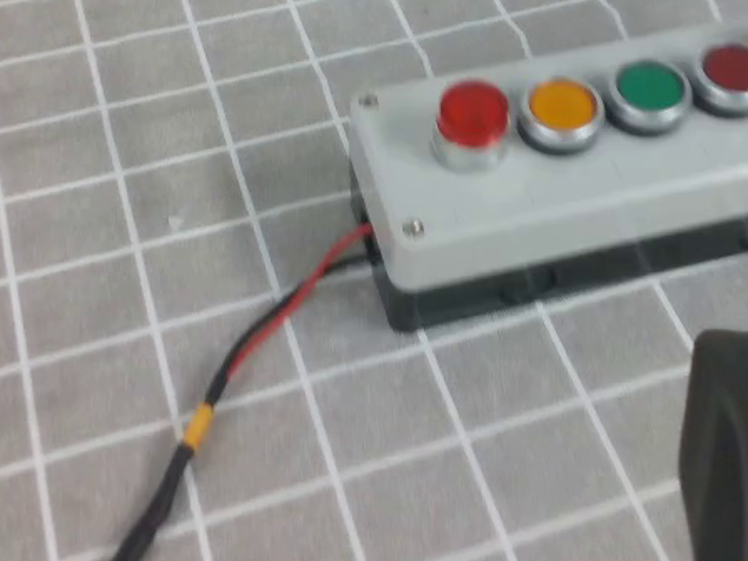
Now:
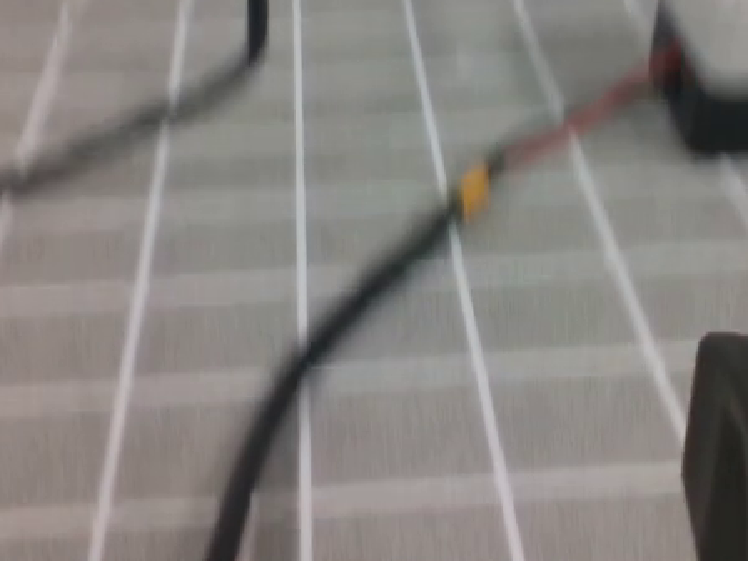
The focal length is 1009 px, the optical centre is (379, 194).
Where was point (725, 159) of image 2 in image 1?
[421, 332]
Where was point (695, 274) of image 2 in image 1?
[403, 478]
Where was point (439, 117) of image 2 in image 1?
[163, 317]
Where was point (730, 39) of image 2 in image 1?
[405, 265]
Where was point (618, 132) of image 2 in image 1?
[329, 306]
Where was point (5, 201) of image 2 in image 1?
out of view
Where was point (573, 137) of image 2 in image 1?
[288, 326]
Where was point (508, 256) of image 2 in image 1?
[242, 492]
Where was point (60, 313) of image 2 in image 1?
out of view
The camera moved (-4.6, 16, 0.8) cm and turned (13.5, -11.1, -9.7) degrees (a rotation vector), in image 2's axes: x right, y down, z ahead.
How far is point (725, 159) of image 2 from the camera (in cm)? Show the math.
In image 1: (421, 332)
Lens distortion: small
Corrected for the turn = (421, 332) rotated by (-13.5, 11.1, 9.7) degrees = (582, 617)
Disparity in y = 617 - 159 = 458 px
Pixels from centre = 617 - 194 = 423 px
Depth = (focal length · move down - pixels from centre · move ahead) / disparity = (1009 · 16 - 423 · 0.8) / 458 = (16144 - 338.4) / 458 = 15805.6 / 458 = 34.5 cm
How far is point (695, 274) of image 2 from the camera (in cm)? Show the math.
In image 1: (403, 478)
Lens distortion: small
Corrected for the turn = (403, 478) rotated by (-13.5, 11.1, 9.7) degrees = (538, 785)
Disparity in y = 785 - 274 = 511 px
Pixels from centre = 785 - 194 = 591 px
Depth = (focal length · move down - pixels from centre · move ahead) / disparity = (1009 · 16 - 591 · 0.8) / 511 = (16144 - 472.8) / 511 = 15671.2 / 511 = 30.7 cm
